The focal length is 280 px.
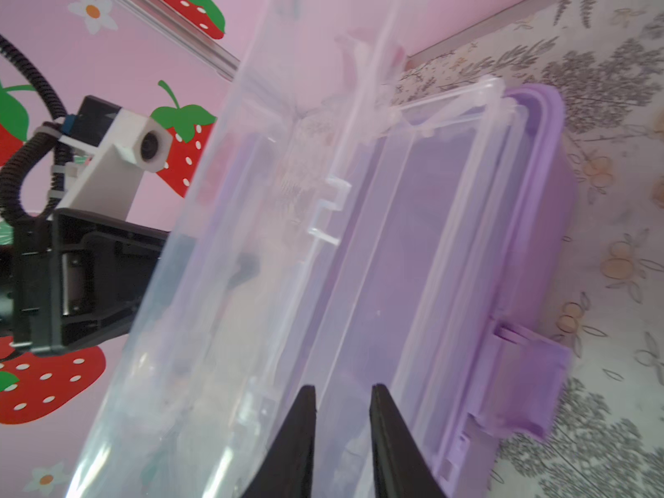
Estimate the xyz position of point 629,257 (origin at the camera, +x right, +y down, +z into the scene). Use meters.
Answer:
(0.157, 0.004, 0.141)

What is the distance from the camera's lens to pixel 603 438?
130mm

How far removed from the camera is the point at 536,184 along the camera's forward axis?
0.377 feet

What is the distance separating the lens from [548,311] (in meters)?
0.16

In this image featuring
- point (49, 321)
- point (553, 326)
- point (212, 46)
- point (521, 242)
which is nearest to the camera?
point (521, 242)

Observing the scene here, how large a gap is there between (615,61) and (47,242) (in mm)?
348

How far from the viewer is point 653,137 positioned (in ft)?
0.48

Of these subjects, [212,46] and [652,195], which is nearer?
[652,195]

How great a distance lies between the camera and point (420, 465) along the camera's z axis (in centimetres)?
6.2

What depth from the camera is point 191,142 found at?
598 mm

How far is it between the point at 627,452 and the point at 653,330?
0.178 ft

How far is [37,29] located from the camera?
1.515 feet

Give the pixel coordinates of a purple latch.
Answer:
(523, 379)

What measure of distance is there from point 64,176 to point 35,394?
1.923 feet

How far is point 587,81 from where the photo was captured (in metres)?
0.18

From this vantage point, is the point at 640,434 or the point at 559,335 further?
the point at 559,335

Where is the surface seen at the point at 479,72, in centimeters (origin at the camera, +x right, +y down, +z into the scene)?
(14.2, -15.9, 25.8)

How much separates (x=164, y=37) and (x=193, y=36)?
2.12 inches
